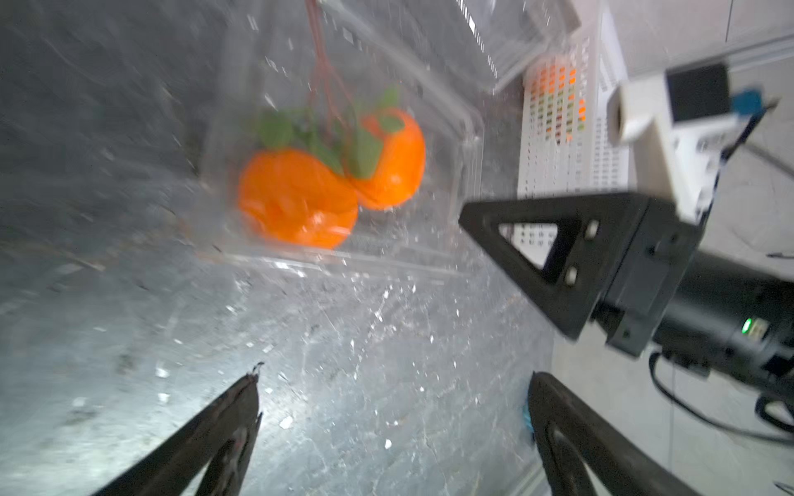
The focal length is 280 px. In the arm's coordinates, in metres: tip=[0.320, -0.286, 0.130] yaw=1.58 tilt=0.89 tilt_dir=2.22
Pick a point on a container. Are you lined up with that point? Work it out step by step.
Container: pixel (406, 240)
Spot straight below the gripper: (267, 324)
Error right in the image ≈ 0.125 m
Error up in the image ≈ 0.051 m
Image right, in the arm's axes = (cos(yaw), sin(yaw)) = (cos(1.58), sin(1.58)) = (-0.009, 1.000)
Image up, in the arm's axes = (-sin(yaw), cos(yaw)) = (-1.000, -0.009)
Move = error right * image right + error up * image up = 0.125 * (-0.009, 1.000) + 0.051 * (-1.000, -0.009) = (-0.052, 0.125) m
New position = tip + move = (0.320, -0.286) + (-0.052, 0.125) = (0.268, -0.161) m
Length of the move = sqrt((-0.052)^2 + 0.125^2) = 0.135 m
Lined up (within 0.02 m)? 0.135 >= 0.02, so no
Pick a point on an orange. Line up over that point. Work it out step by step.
Orange: pixel (393, 184)
Spot straight below the gripper: (267, 324)
Error right in the image ≈ 0.045 m
Error up in the image ≈ 0.081 m
Image right, in the arm's axes = (cos(yaw), sin(yaw)) = (cos(1.58), sin(1.58)) = (-0.009, 1.000)
Image up, in the arm's axes = (-sin(yaw), cos(yaw)) = (-1.000, -0.009)
Move = error right * image right + error up * image up = 0.045 * (-0.009, 1.000) + 0.081 * (-1.000, -0.009) = (-0.081, 0.044) m
New position = tip + move = (0.320, -0.286) + (-0.081, 0.044) = (0.239, -0.242) m
Length of the move = sqrt((-0.081)^2 + 0.044^2) = 0.092 m
Lined up before moving (within 0.02 m)? 0.092 >= 0.02, so no
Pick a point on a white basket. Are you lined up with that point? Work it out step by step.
White basket: pixel (572, 160)
Spot straight below the gripper: (267, 324)
Error right in the image ≈ 0.333 m
Error up in the image ≈ 0.143 m
Image right, in the arm's axes = (cos(yaw), sin(yaw)) = (cos(1.58), sin(1.58)) = (-0.009, 1.000)
Image up, in the arm's axes = (-sin(yaw), cos(yaw)) = (-1.000, -0.009)
Move = error right * image right + error up * image up = 0.333 * (-0.009, 1.000) + 0.143 * (-1.000, -0.009) = (-0.146, 0.332) m
New position = tip + move = (0.320, -0.286) + (-0.146, 0.332) = (0.174, 0.046) m
Length of the move = sqrt((-0.146)^2 + 0.332^2) = 0.363 m
Lined up (within 0.02 m)? 0.363 >= 0.02, so no
